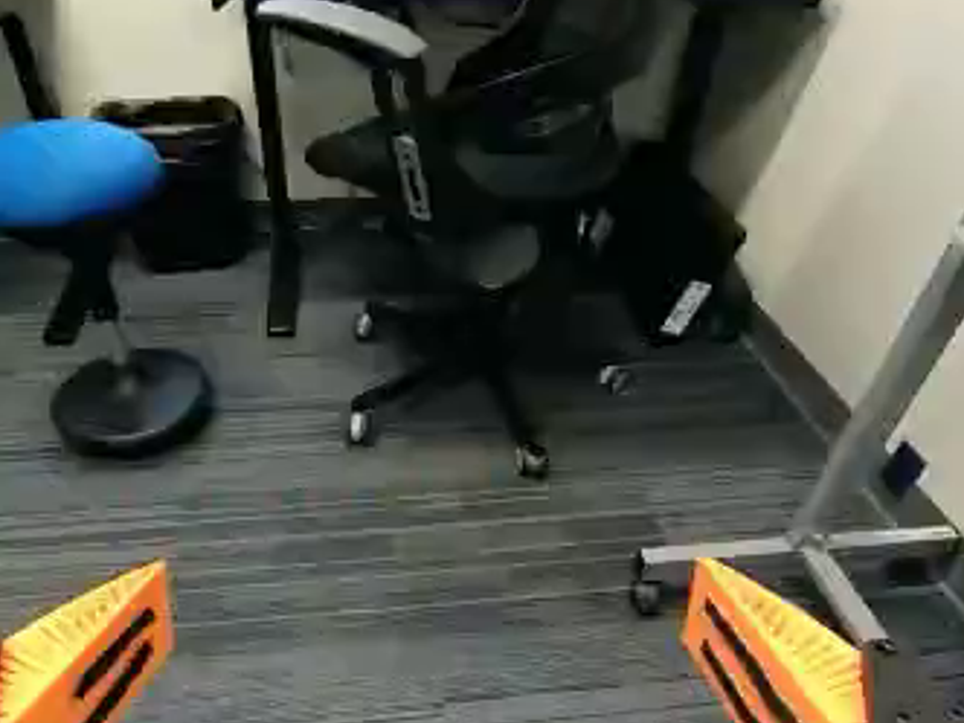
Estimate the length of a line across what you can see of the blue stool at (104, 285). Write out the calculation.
Real size ~ 61.7 cm
Endpoints: (31, 123), (176, 442)
Apparent size = sqrt((176 - 31)**2 + (442 - 123)**2) = 350 px
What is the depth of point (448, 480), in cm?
139.8
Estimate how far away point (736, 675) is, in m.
0.152
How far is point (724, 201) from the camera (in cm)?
181.2
